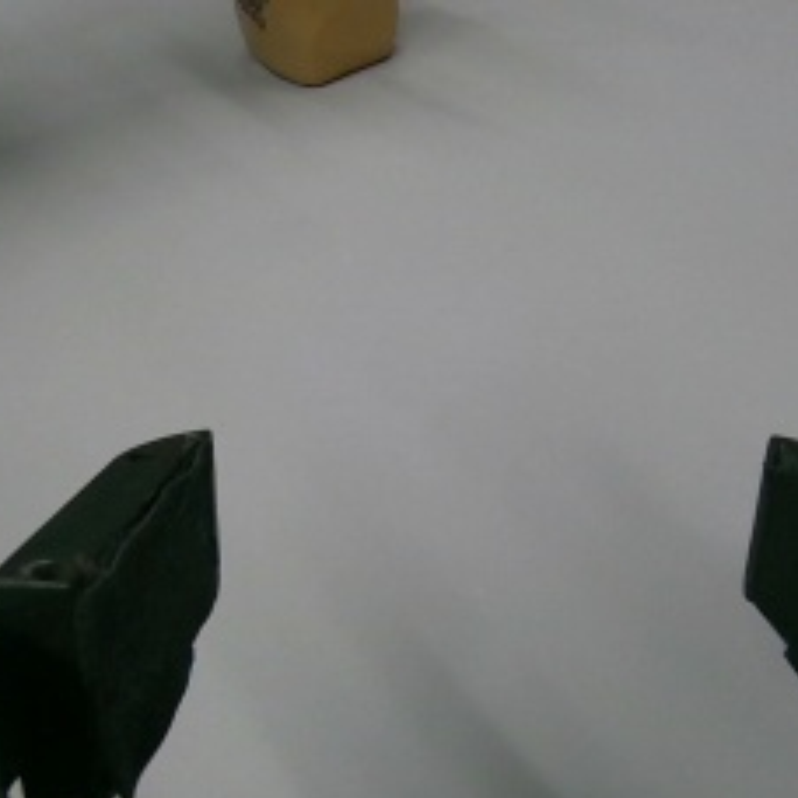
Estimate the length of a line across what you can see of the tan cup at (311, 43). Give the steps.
True span ~ 6.8 cm
Opposite edges: (250, 43), (393, 43)
Span in the image = 393 - 250 = 143 px
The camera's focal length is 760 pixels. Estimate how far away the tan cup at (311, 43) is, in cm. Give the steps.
Depth = focal length * true span / span in the image = 760 * 6.8 / 143 = 36.1 cm
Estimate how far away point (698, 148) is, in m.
0.290
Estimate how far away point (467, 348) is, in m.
0.234
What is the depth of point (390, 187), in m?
0.298
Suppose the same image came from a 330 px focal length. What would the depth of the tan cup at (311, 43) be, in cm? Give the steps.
Depth = focal length * true span / span in the image = 330 * 6.8 / 143 = 15.7 cm
